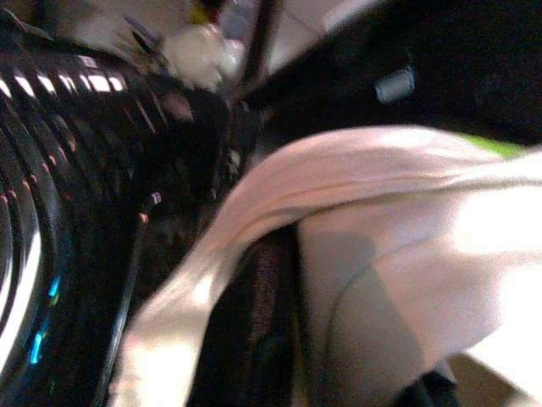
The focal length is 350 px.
[INFO] depth to the cloth at column 398, row 254: 65 mm.
[INFO] estimated depth of the point at column 375, row 166: 78 mm.
[INFO] distance the cloth at column 398, row 254 to the point at column 336, row 372: 24 mm.
[INFO] true distance the point at column 286, row 246 to the point at column 279, row 166: 28 mm.
[INFO] the point at column 337, row 207 z distance from camera: 76 mm.
